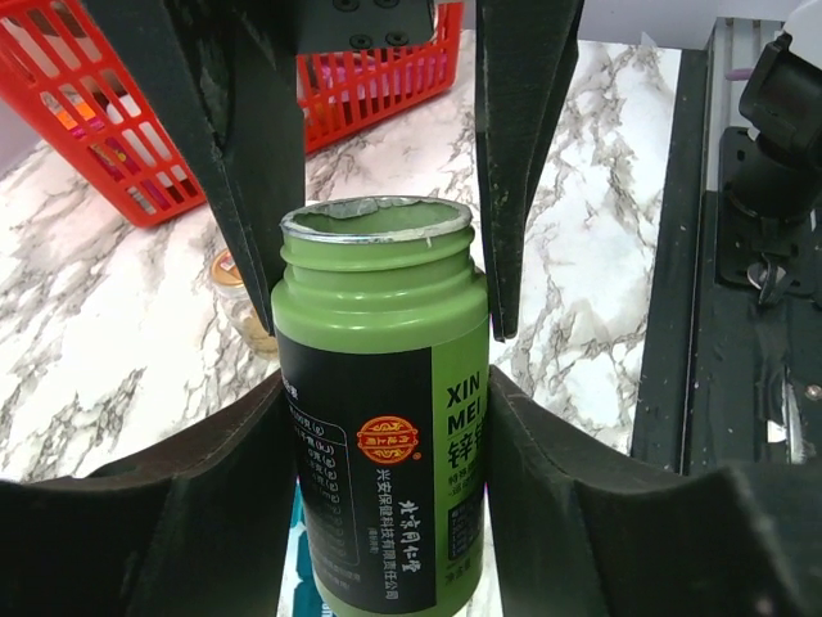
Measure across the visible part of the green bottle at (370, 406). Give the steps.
True size ≈ 4.3 cm
Opposite edges: (290, 406), (486, 406)
Size in pixels = 486 − 290 = 196 px
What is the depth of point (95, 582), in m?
0.057
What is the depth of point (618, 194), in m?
0.471
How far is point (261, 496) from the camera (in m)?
0.104
